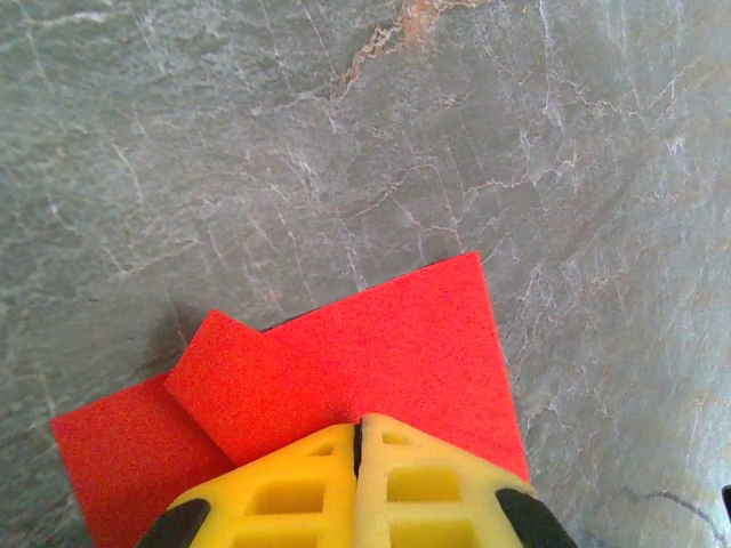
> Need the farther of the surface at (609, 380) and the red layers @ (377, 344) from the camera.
I'd go with the surface at (609, 380).
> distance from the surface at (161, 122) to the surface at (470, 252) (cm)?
They're about 8.1 cm apart.
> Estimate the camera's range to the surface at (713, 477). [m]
It's about 0.326 m away.
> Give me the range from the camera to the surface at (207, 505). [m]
It's 0.061 m away.
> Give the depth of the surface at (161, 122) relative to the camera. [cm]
It's 6.9 cm away.
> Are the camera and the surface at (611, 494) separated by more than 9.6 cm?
Yes.
